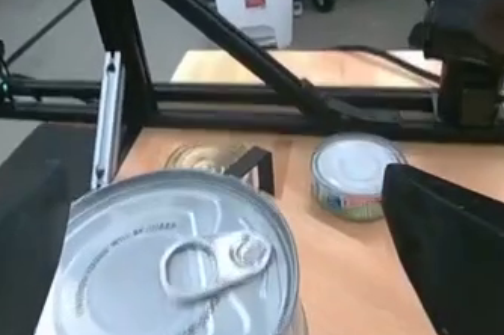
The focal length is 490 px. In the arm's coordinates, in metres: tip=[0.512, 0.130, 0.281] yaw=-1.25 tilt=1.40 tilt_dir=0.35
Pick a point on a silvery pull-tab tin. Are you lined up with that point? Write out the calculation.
Silvery pull-tab tin: pixel (222, 322)
Where the gripper would land, going straight down: (252, 292)
Gap right in the image ~ -0.009 m
Gap up in the image ~ -0.007 m
Image right, in the arm's axes = (cos(yaw), sin(yaw)) = (cos(-1.25), sin(-1.25)) = (0.315, -0.949)
Image up, in the arm's axes = (-sin(yaw), cos(yaw)) = (0.949, 0.315)
Move = gap right * image right + gap up * image up = -0.009 * (0.315, -0.949) + (-0.007) * (0.949, 0.315) = (-0.009, 0.006) m
New position = tip + move = (0.512, 0.130) + (-0.009, 0.006) = (0.503, 0.136) m
Length of the move = sqrt((-0.009)**2 + 0.006**2) = 0.011 m
Lined up (within 0.02 m)? 0.011 < 0.02, so yes
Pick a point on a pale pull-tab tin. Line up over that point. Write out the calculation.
Pale pull-tab tin: pixel (239, 249)
Where the gripper would land, going straight down: (252, 292)
Gap right in the image ~ -0.003 m
Gap up in the image ~ 0.015 m
Image right, in the arm's axes = (cos(yaw), sin(yaw)) = (cos(-1.25), sin(-1.25)) = (0.315, -0.949)
Image up, in the arm's axes = (-sin(yaw), cos(yaw)) = (0.949, 0.315)
Move = gap right * image right + gap up * image up = -0.003 * (0.315, -0.949) + 0.015 * (0.949, 0.315) = (0.013, 0.008) m
New position = tip + move = (0.512, 0.130) + (0.013, 0.008) = (0.525, 0.138) m
Length of the move = sqrt(0.013**2 + 0.008**2) = 0.015 m
Already lined up (within 0.02 m)? 0.015 < 0.02, so yes
